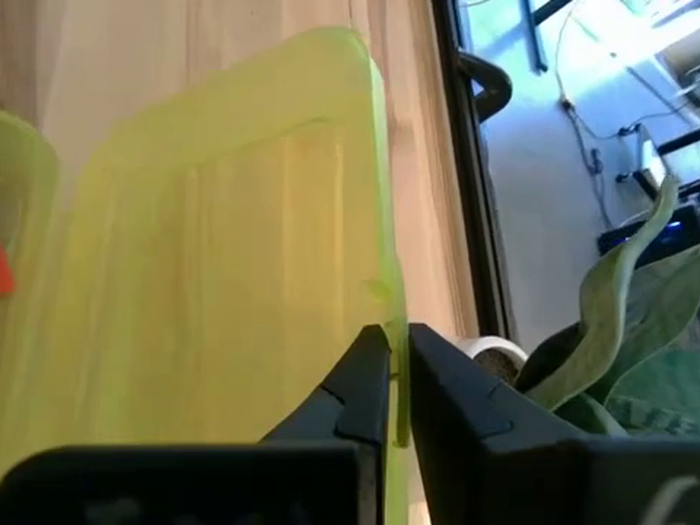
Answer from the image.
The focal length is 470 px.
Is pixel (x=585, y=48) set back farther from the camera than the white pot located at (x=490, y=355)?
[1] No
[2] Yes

2

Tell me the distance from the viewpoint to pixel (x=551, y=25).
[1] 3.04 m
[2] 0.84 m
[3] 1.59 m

1

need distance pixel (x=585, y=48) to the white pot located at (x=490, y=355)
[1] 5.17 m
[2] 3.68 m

2

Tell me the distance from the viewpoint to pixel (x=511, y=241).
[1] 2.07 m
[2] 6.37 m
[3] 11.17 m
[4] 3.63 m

1

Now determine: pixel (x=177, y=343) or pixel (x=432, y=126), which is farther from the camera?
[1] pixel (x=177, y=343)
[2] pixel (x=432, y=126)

2

